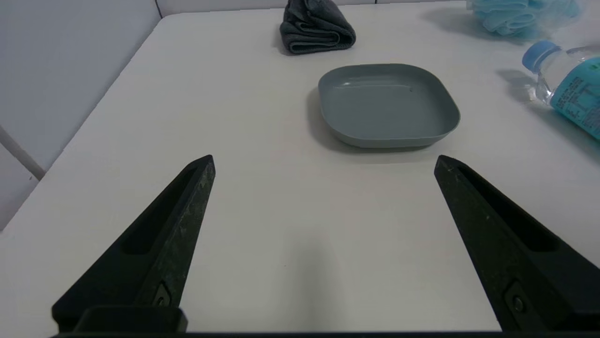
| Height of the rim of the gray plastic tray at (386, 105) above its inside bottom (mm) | 18 |
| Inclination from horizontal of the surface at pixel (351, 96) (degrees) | 2 |
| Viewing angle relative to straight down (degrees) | 44 |
